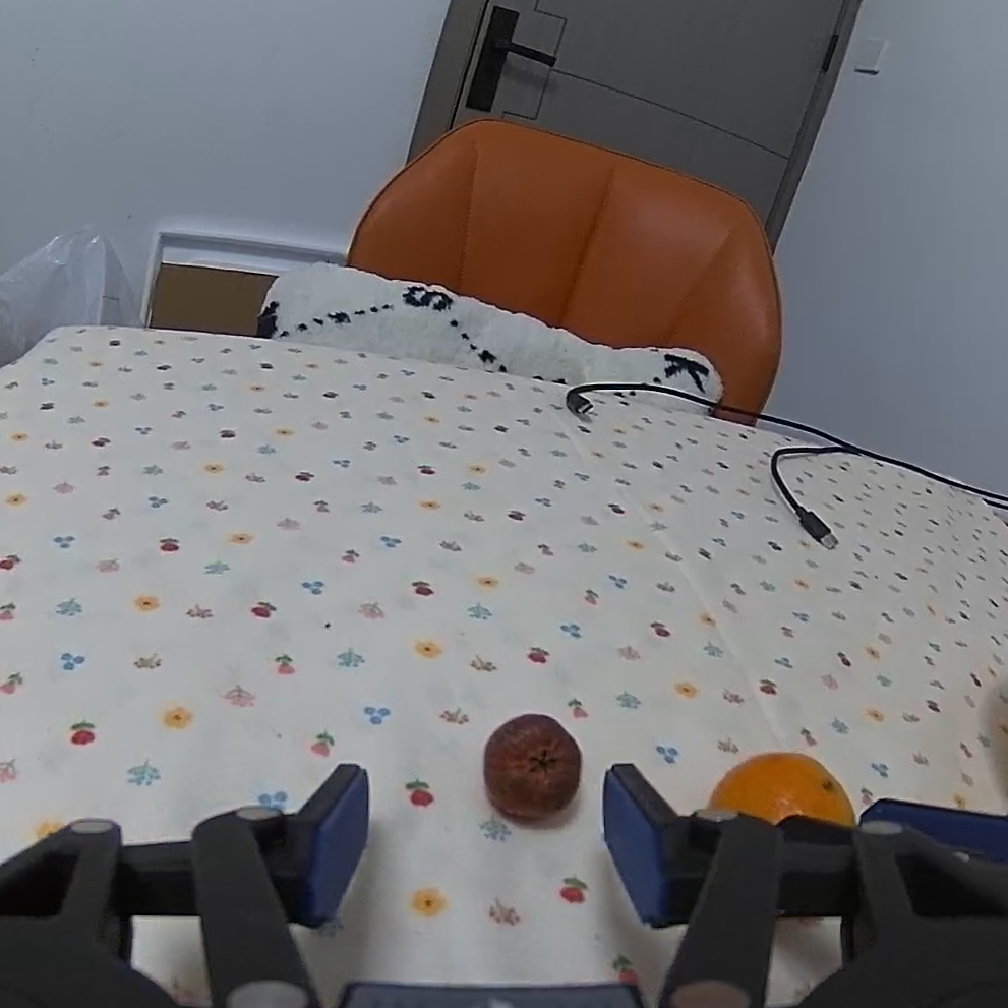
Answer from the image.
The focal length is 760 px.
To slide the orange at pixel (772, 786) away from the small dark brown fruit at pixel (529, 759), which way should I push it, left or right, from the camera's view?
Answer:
right
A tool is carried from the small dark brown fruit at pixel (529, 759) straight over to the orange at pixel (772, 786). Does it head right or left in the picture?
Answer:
right
